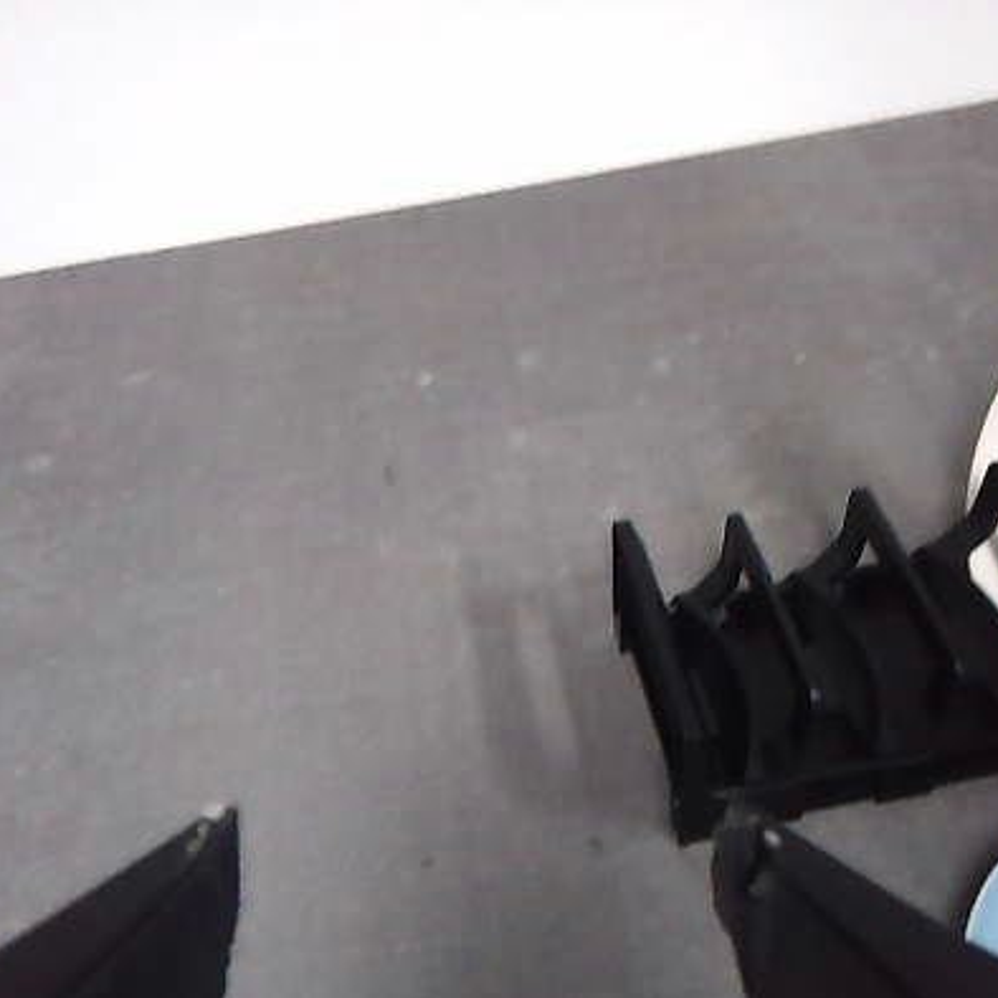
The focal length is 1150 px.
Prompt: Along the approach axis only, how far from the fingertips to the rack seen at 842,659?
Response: around 359 millimetres

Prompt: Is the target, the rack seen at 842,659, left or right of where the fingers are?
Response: right

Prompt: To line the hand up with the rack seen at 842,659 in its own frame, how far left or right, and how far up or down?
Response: 162 millimetres to the right, 129 millimetres down

